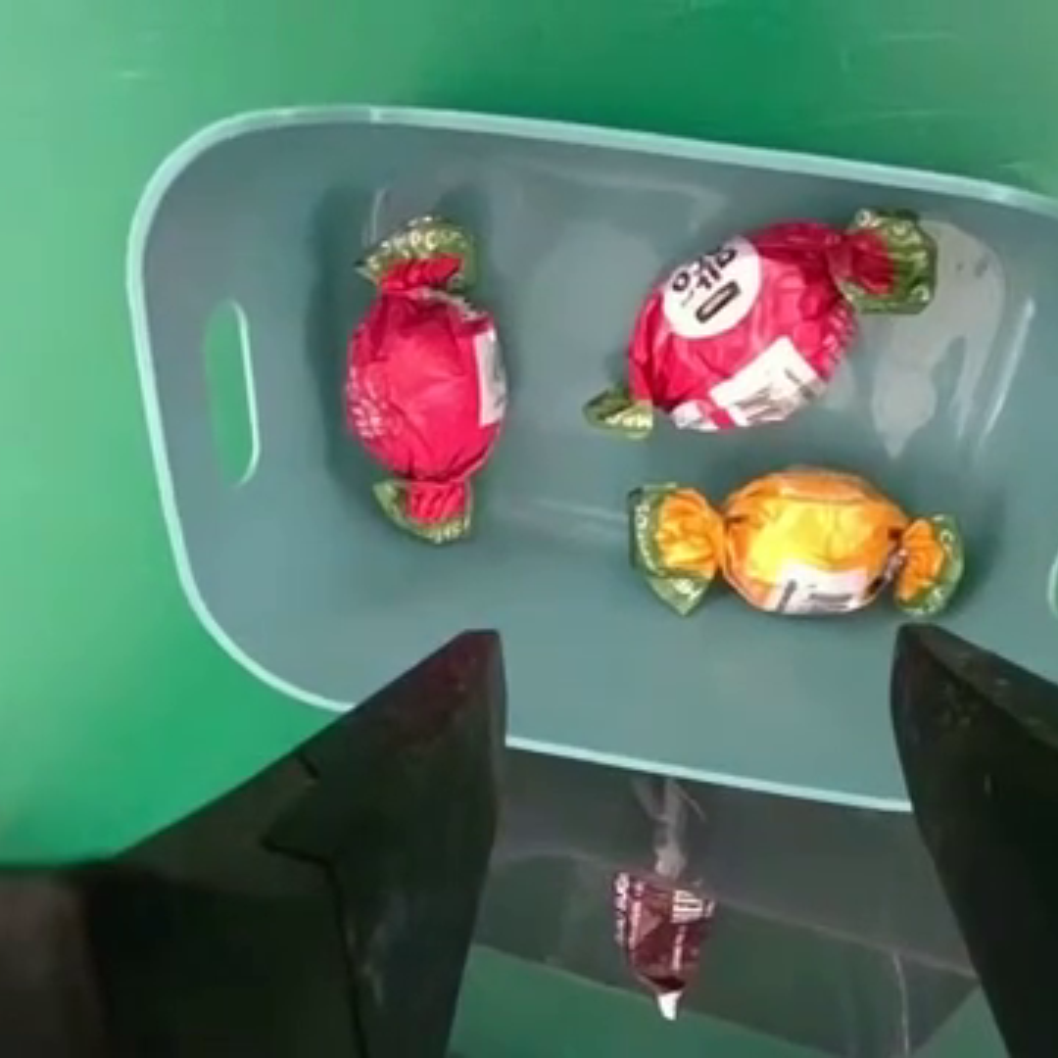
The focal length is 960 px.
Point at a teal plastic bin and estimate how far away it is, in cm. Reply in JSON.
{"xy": [1033, 407], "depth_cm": 17.6}
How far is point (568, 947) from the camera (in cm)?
29.8
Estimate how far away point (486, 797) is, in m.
0.10
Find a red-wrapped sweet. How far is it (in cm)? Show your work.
Location: (424, 377)
Edge pixels: (348, 380), (504, 380)
Apparent size = 504 - 348 = 156 px
Physical size: about 2.9 cm
Depth = focal length * physical size / apparent size = 960 * 2.9 / 156 = 17.8 cm
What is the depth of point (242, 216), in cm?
14.9
